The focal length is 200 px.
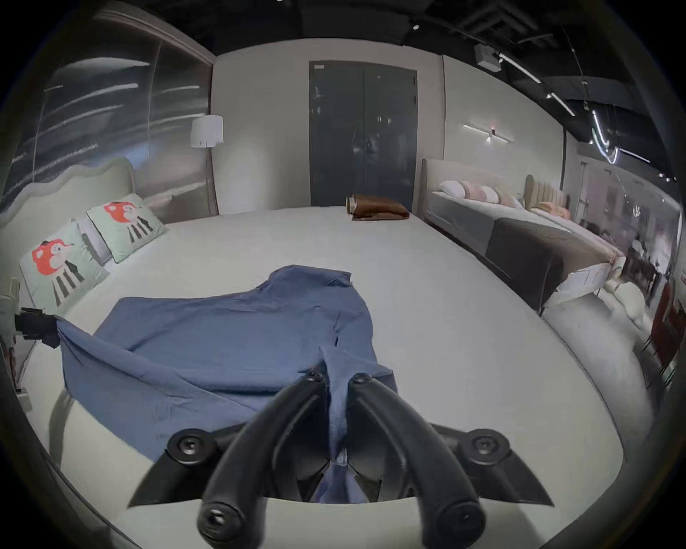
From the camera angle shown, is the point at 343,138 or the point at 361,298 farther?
the point at 343,138

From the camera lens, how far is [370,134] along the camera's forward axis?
224.6 cm

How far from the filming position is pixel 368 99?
198.8 centimetres

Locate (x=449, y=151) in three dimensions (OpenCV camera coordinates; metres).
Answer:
(1.568, -1.822, 2.366)

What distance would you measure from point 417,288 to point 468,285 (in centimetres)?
14.1

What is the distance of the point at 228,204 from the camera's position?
8.069 ft

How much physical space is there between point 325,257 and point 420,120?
9.405ft

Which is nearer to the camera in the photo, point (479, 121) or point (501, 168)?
point (479, 121)

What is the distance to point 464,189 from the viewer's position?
2117mm

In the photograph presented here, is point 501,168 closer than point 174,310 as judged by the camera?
No

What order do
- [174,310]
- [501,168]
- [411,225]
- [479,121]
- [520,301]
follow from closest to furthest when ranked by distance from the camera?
[174,310]
[520,301]
[411,225]
[479,121]
[501,168]

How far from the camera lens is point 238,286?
414mm

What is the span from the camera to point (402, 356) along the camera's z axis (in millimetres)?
266

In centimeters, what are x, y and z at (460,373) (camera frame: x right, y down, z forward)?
(16.4, 13.7, 23.2)

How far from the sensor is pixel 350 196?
266.1 cm

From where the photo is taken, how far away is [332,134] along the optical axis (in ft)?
7.272

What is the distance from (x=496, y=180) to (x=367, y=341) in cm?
351.6

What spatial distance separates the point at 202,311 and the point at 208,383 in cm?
17.6

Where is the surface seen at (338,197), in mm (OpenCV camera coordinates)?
(-67, -1070, 2655)

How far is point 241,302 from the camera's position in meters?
0.359

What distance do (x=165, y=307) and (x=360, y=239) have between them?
0.590 meters

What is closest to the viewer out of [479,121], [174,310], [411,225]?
[174,310]

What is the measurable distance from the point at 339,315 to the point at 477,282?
0.362 m
